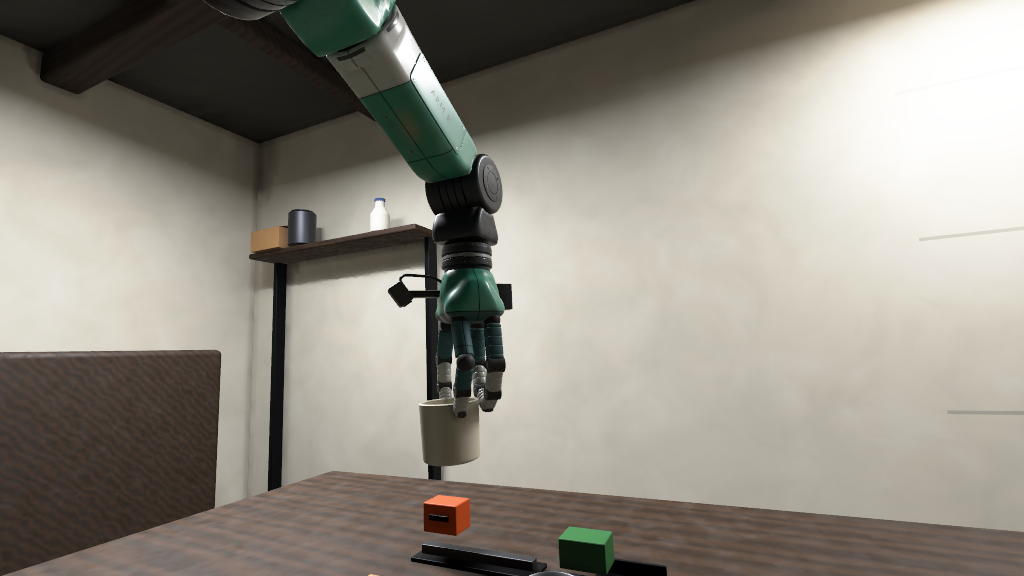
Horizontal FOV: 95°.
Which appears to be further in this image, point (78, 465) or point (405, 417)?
point (405, 417)

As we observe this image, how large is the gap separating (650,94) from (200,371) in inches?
110.41

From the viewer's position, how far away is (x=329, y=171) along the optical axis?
346.3 centimetres

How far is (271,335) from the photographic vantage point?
11.607 ft

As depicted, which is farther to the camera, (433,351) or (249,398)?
(249,398)

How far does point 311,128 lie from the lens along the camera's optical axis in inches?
141.58

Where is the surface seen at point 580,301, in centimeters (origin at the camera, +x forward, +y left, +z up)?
(254.2, -37.1, -7.3)

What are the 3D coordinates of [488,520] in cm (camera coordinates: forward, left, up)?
(103.4, 5.2, -51.3)

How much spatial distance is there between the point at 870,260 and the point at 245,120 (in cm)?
396.6

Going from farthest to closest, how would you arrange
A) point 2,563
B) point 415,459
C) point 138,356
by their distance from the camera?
1. point 415,459
2. point 138,356
3. point 2,563

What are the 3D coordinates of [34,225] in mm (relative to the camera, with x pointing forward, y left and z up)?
(2538, 2586, 338)

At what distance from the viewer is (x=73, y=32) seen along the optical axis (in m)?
2.496

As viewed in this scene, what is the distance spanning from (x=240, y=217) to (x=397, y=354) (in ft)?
5.865

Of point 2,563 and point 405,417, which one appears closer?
point 2,563

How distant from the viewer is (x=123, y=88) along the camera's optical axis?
299.0 centimetres

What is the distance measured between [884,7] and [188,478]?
3987mm

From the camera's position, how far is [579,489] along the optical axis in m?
2.435

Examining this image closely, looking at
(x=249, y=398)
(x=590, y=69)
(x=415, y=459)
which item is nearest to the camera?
(x=590, y=69)

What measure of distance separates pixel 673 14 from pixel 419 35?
1.386 metres

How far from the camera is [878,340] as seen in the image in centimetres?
197.3

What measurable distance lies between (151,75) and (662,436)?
364.2 cm

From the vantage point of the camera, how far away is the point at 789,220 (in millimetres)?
2160

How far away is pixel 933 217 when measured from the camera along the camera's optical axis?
1939mm
